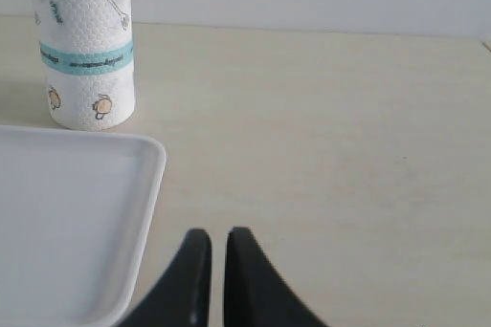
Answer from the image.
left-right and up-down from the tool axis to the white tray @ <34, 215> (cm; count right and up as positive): [-13.8, -10.8]
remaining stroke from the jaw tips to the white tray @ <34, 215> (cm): 21.2
